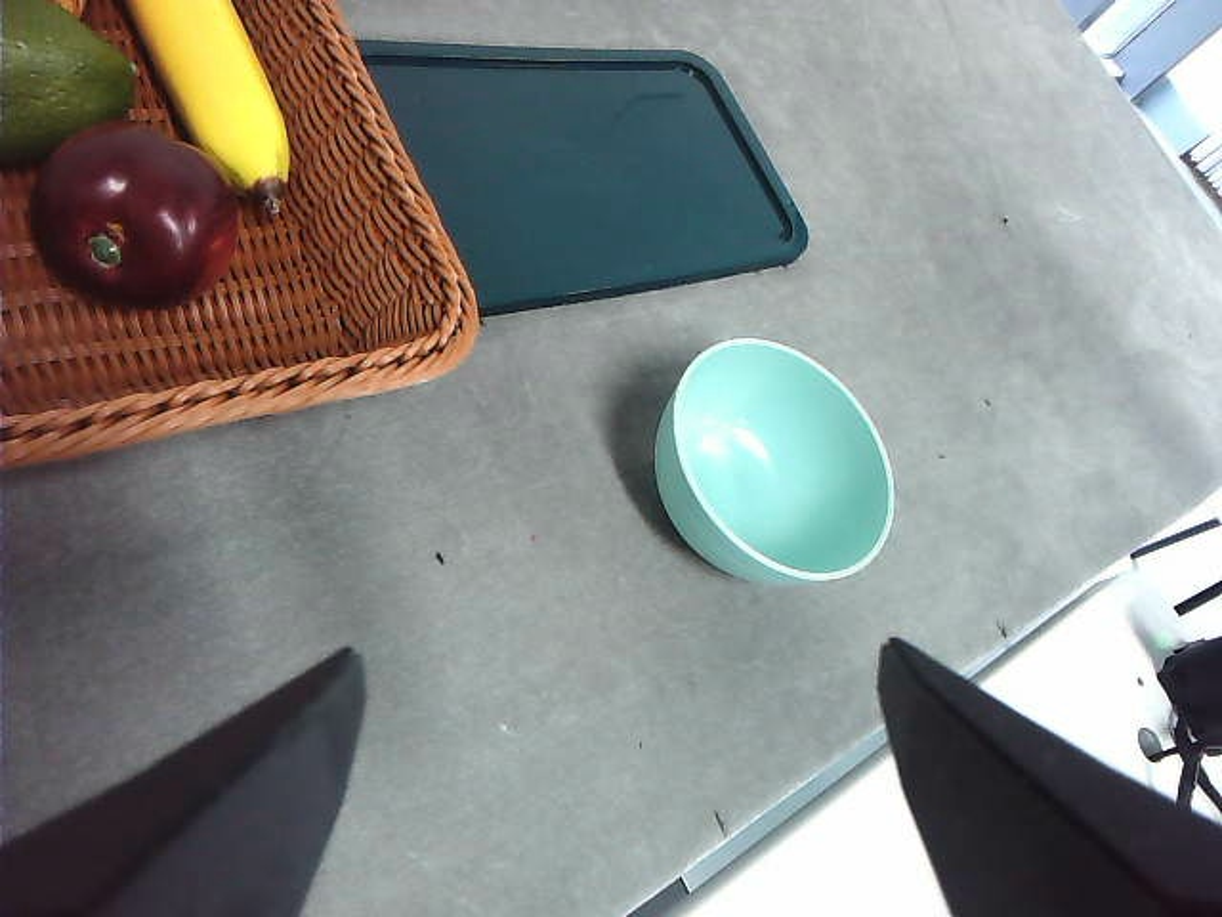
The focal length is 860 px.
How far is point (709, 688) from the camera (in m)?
0.39
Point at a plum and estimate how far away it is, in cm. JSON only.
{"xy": [134, 213], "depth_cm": 28.9}
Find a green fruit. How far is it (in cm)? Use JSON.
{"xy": [58, 73], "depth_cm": 30.5}
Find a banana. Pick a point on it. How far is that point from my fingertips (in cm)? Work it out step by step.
Where the fingertips would meet: at (632, 668), depth ≈ 12.3 cm
Banana: at (216, 86), depth ≈ 34.2 cm
Ahead = object depth − fingertip depth = 34.2 − 12.3 = 21.9 cm
Right of the fingertips ≈ -16.1 cm
Down from the fingertips ≈ -17.6 cm
Straight-line distance = √(ahead² + right² + down²) = √(21.9² + (-16.1)² + (-17.6)²) = 32.4 cm
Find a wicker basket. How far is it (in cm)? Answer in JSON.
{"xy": [365, 287], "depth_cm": 36.1}
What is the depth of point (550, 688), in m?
0.35
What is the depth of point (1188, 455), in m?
0.66
